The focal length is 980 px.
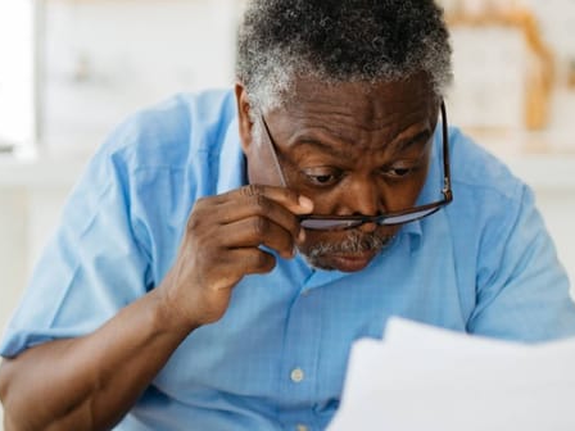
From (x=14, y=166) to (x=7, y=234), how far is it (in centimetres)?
12

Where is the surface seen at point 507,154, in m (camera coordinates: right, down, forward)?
(0.45, -0.13, 2.04)

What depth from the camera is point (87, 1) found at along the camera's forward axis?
5.45 m

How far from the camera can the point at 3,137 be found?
16.8 ft

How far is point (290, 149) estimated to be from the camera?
986 mm

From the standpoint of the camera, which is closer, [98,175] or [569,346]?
[569,346]

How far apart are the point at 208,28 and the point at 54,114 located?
103 cm

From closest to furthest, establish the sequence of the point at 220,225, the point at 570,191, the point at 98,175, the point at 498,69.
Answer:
the point at 220,225 < the point at 98,175 < the point at 570,191 < the point at 498,69

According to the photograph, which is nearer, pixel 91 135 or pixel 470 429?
pixel 470 429

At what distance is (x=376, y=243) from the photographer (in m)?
1.04

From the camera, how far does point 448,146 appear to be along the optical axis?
118 centimetres

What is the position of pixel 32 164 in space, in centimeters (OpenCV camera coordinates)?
(-46, -9, 175)

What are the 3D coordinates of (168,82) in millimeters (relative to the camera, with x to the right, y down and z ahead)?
(-682, -764, 5587)

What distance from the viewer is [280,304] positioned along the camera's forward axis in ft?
3.66

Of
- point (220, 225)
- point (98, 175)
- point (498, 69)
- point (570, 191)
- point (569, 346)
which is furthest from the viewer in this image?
point (498, 69)

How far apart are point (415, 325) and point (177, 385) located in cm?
44

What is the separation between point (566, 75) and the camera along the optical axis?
5.44m

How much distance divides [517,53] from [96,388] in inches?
179

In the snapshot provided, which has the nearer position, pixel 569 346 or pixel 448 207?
pixel 569 346

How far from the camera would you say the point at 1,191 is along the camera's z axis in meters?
1.78

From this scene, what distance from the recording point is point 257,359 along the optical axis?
111 cm

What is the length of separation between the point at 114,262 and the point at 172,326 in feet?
0.47

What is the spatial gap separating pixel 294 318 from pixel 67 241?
0.28 meters
